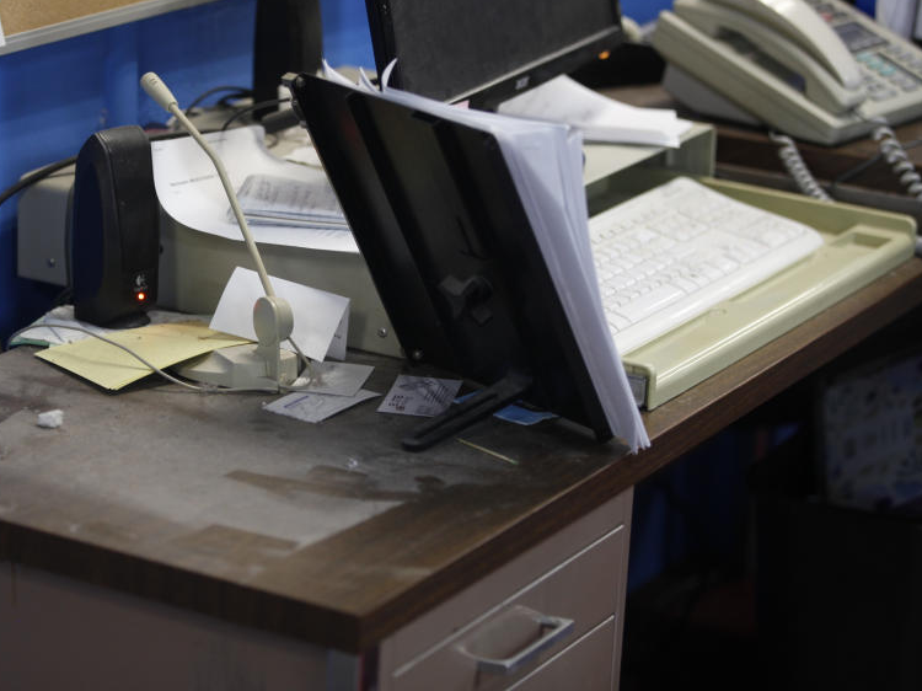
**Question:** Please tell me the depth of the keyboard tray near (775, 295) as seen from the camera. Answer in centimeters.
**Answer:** 197.9

